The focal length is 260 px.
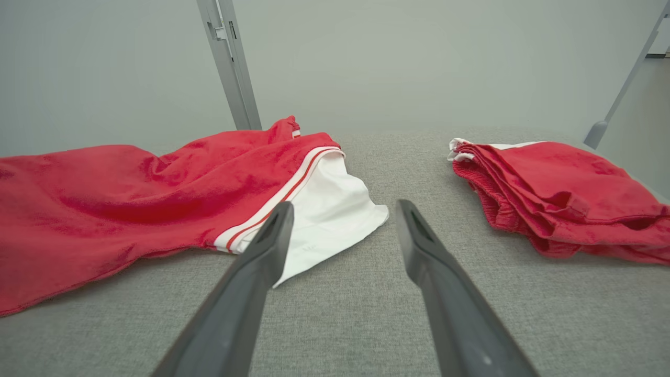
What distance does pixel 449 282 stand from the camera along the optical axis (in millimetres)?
70

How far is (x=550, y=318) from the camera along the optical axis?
0.165 meters

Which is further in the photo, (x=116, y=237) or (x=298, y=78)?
(x=298, y=78)

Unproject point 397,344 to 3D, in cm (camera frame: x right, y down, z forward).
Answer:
(3.9, 9.7, 15.7)

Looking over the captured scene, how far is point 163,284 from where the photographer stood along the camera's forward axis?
194 millimetres

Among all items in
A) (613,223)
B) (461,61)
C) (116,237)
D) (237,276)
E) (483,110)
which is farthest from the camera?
(483,110)

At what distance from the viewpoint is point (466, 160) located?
0.264 metres

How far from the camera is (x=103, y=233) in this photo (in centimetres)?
20.9

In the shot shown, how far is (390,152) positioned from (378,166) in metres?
0.042

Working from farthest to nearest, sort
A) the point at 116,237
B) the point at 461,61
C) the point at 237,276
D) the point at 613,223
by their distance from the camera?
1. the point at 461,61
2. the point at 116,237
3. the point at 613,223
4. the point at 237,276

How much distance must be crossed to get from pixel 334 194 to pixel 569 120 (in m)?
0.786

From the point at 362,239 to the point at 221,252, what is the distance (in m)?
0.117

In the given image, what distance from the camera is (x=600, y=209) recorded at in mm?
189

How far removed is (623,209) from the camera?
0.184m

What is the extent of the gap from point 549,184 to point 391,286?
0.489 feet

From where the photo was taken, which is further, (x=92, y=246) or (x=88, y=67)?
(x=88, y=67)

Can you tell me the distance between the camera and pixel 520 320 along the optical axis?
16.5 centimetres

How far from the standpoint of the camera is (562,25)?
0.542 metres

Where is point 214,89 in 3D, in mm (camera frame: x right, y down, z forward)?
(-303, -247, 652)

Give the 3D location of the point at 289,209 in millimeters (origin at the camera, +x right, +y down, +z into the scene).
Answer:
(-18, 9, 103)

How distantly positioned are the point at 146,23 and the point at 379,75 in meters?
0.546

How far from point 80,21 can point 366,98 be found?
69.2 centimetres

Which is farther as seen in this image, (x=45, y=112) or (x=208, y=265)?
(x=45, y=112)
